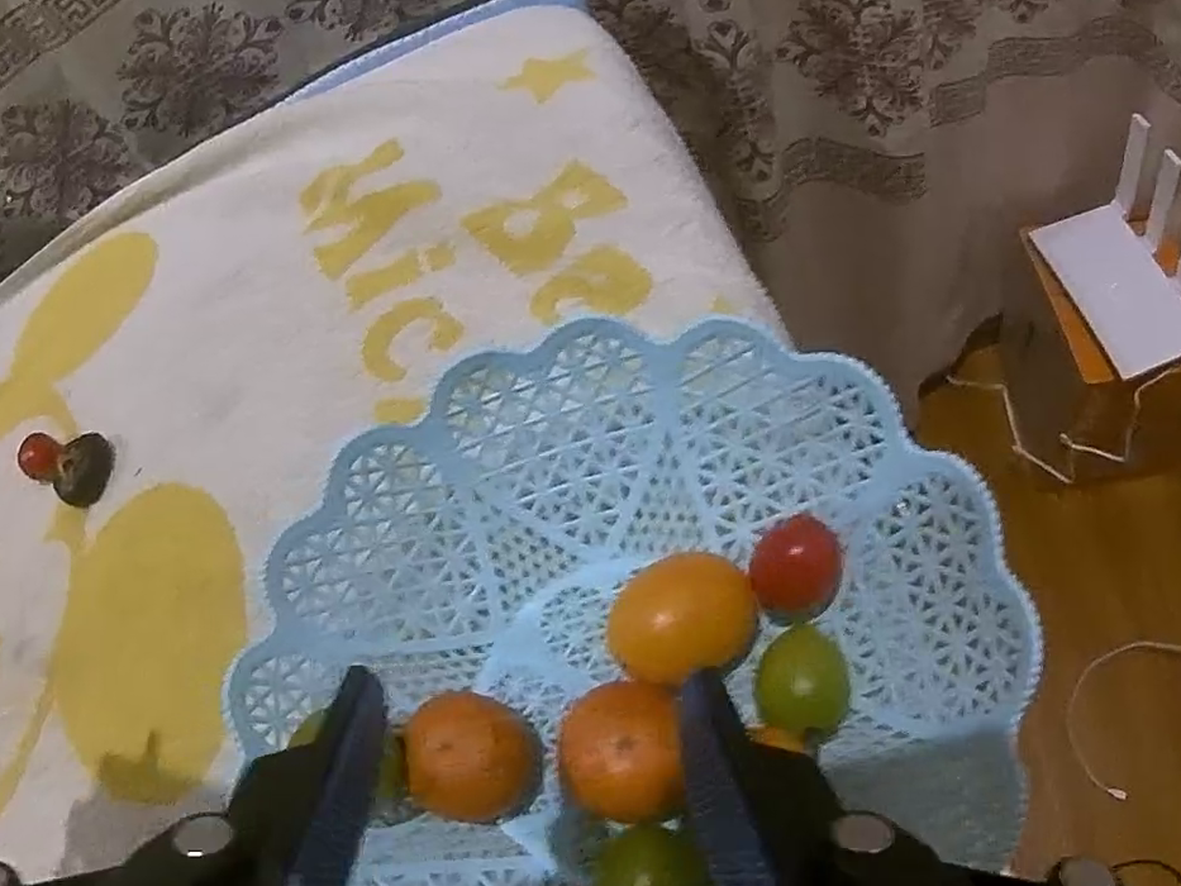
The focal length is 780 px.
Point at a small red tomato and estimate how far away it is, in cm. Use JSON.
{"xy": [798, 562], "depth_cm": 19.8}
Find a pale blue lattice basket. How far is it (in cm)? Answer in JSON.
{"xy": [474, 539], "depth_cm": 25.2}
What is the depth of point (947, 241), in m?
0.740
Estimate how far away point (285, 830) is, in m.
0.081
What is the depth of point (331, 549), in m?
0.235
